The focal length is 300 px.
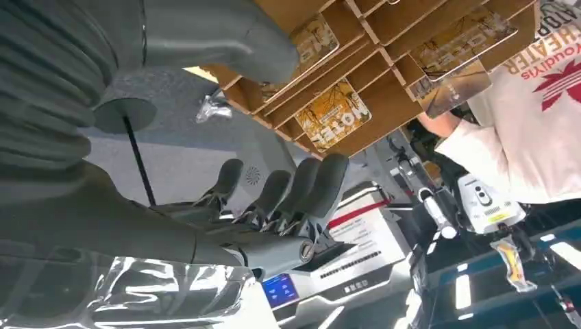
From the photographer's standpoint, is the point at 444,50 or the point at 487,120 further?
the point at 487,120

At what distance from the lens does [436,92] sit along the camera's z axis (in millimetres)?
263

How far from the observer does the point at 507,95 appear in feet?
2.797

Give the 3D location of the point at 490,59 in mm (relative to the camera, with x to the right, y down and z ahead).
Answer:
(166, -89, 245)

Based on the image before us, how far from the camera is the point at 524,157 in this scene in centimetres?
82.5

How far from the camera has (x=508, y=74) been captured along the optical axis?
85.4 centimetres

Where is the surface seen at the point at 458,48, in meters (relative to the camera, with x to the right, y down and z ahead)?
(0.114, -0.081, 0.201)

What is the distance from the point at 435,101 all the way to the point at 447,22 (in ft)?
0.243

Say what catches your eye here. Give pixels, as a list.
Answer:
- rack (384,103)

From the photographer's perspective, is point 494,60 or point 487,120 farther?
point 487,120

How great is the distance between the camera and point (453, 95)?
259 mm

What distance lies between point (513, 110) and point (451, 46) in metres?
0.832

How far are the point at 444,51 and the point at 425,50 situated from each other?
14 millimetres

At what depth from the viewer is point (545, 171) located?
2.623 ft

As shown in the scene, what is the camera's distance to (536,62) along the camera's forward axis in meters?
0.808

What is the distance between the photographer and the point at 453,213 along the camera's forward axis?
196.9 cm

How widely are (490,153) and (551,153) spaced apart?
0.451 feet
